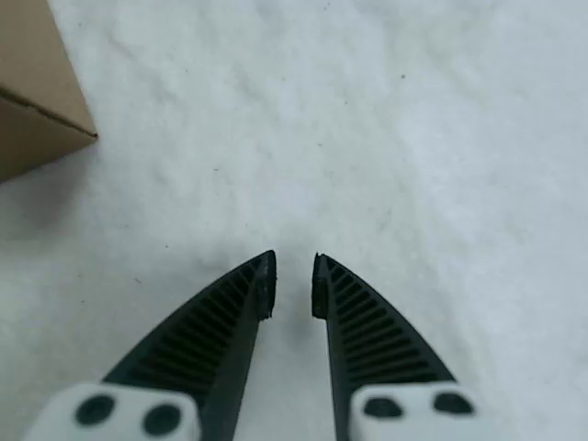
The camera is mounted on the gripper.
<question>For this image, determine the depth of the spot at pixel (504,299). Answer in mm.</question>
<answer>147 millimeters</answer>
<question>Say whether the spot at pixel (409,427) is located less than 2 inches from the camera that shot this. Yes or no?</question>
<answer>no</answer>
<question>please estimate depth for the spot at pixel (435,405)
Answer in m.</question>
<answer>0.073 meters</answer>
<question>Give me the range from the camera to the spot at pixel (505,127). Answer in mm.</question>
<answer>152 millimeters</answer>
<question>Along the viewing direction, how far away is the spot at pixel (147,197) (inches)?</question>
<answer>6.2 inches</answer>
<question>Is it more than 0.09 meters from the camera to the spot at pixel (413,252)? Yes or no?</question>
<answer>yes</answer>
